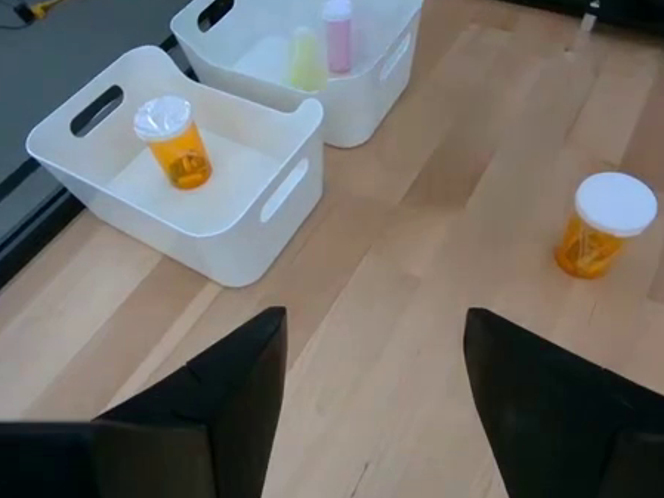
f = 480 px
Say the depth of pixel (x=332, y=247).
376 mm.
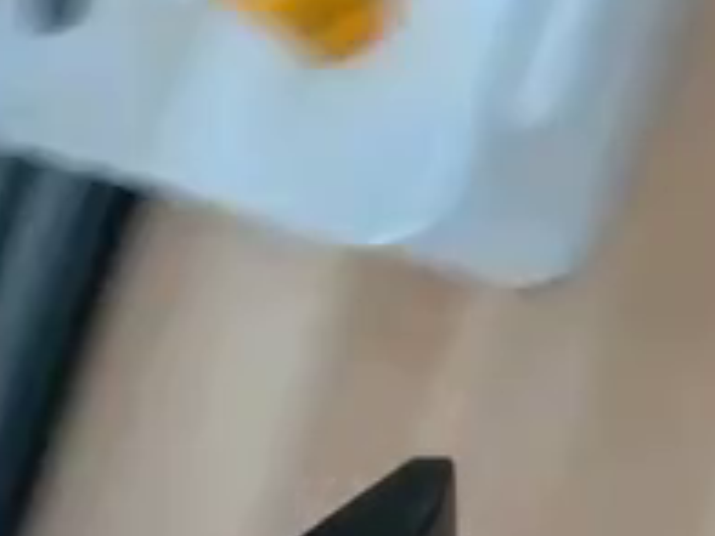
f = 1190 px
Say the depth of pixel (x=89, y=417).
444 mm.
